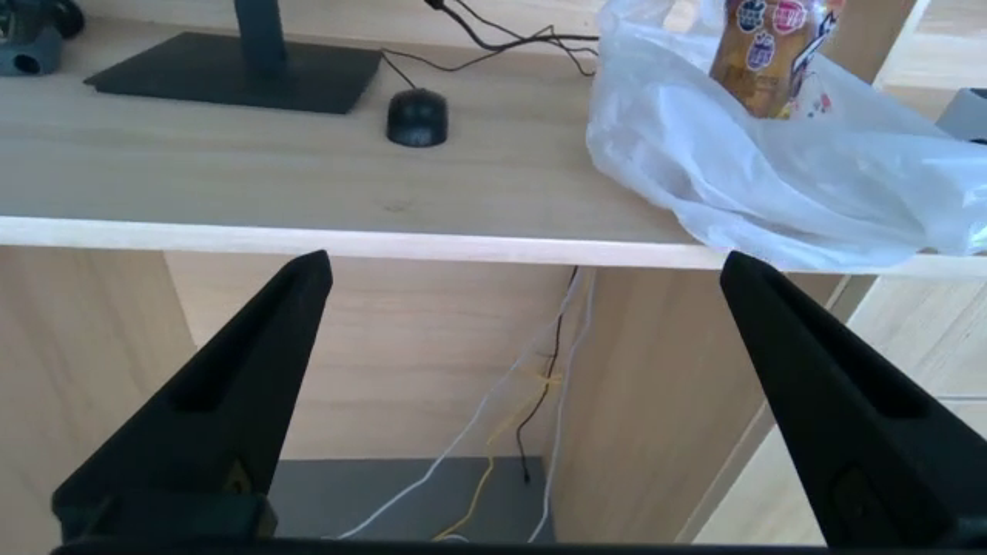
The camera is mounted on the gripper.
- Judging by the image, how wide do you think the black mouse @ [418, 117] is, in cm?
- 4.9 cm.
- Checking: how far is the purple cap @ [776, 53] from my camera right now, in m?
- 0.307 m.
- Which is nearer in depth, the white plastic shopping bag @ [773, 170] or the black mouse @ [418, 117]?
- The white plastic shopping bag.
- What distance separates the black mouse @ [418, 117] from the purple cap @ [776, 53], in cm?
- 25.5 cm.
